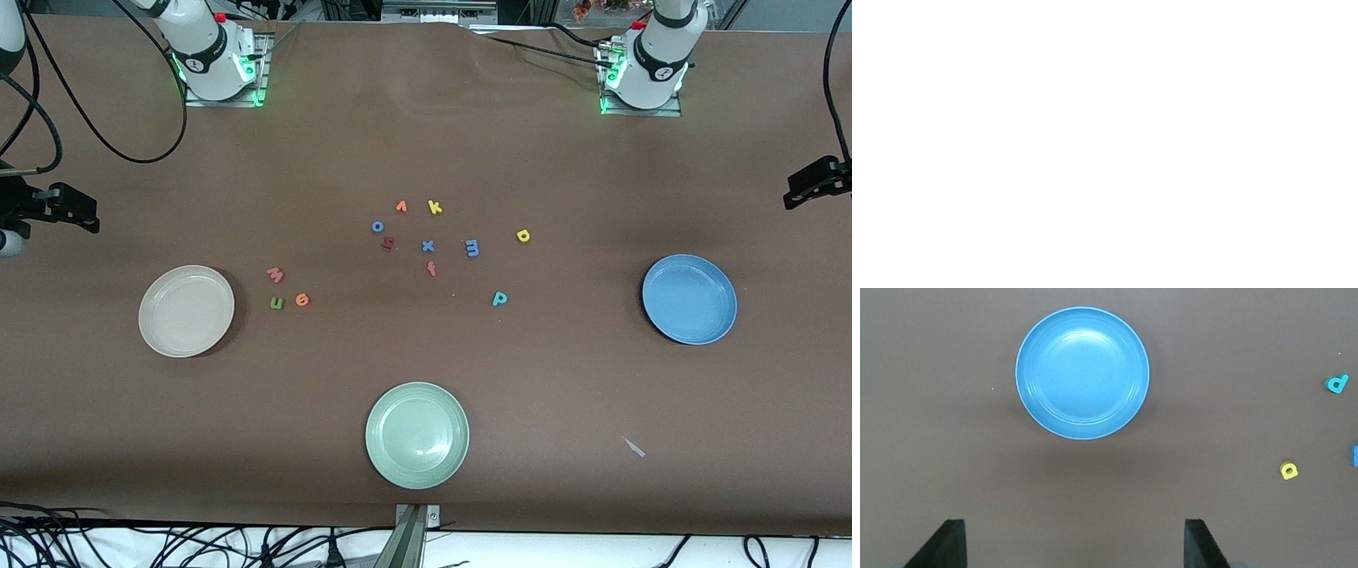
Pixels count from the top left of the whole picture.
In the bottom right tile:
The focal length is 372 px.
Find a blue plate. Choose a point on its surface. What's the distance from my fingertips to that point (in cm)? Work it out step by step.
Where the fingertips would meet: pixel (1075, 528), depth ≈ 16.4 cm
Blue plate: pixel (1082, 386), depth ≈ 56.5 cm
Ahead = object depth - fingertip depth = 56.5 - 16.4 = 40.1 cm
Right of the fingertips ≈ -1.5 cm
Down from the fingertips ≈ -6.4 cm
Distance = √(ahead² + right² + down²) = √(40.1² + (-1.5)² + (-6.4)²) = 40.6 cm
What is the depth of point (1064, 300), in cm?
55.0
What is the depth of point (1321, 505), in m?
0.608
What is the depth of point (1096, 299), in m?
0.550
